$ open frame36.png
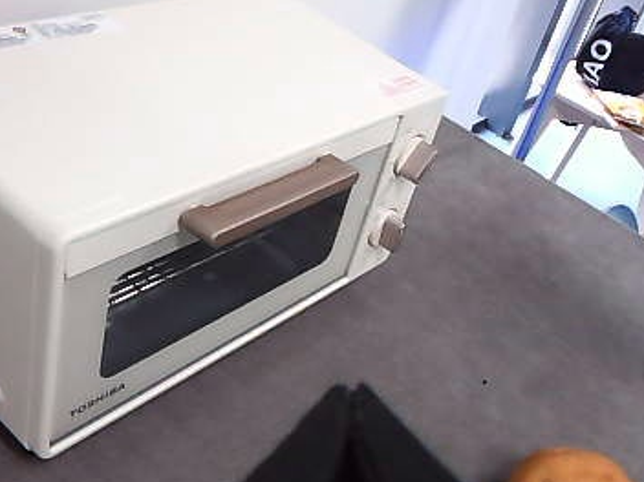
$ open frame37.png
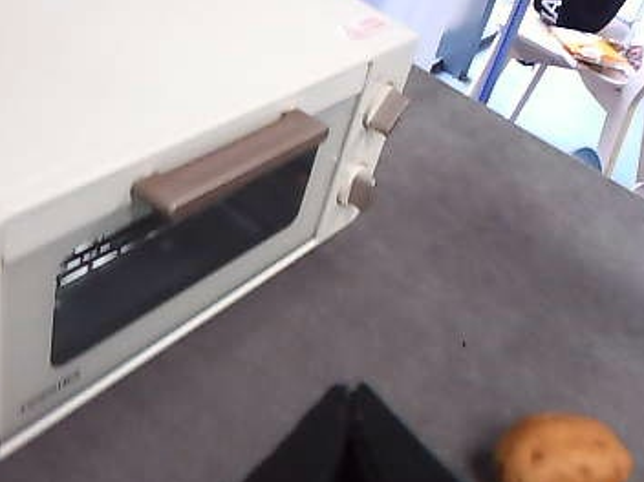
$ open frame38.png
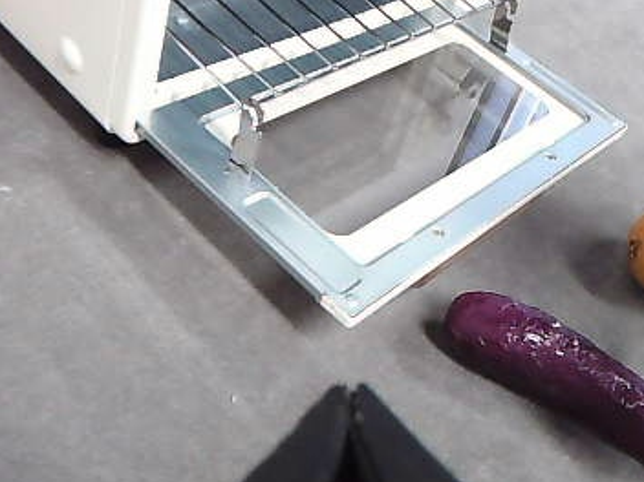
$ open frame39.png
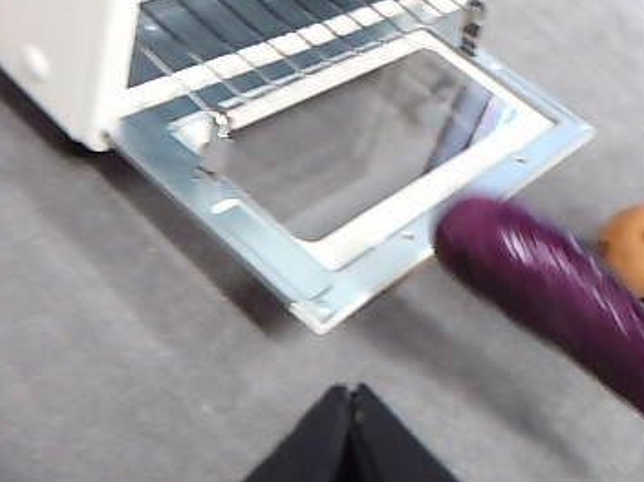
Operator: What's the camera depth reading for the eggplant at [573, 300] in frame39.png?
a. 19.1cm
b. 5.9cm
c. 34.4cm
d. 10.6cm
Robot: c. 34.4cm
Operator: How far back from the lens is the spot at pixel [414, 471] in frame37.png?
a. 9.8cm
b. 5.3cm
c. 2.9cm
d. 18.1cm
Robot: a. 9.8cm
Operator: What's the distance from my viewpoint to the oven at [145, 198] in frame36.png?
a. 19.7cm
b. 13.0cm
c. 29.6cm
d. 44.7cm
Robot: d. 44.7cm
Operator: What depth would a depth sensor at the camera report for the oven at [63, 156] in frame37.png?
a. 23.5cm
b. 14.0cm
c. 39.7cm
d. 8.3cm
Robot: c. 39.7cm
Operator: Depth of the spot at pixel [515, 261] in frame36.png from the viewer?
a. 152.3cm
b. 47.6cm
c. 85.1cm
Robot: c. 85.1cm
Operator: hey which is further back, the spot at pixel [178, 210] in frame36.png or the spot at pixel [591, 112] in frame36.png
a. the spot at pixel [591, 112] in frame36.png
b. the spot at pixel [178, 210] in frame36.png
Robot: a. the spot at pixel [591, 112] in frame36.png
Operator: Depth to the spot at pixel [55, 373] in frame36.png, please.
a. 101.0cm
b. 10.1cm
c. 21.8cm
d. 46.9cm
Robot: d. 46.9cm
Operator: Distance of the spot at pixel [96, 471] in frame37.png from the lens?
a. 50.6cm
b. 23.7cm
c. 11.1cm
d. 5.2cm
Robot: a. 50.6cm
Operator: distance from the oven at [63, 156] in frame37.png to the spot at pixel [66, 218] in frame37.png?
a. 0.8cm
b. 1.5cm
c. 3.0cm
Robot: c. 3.0cm
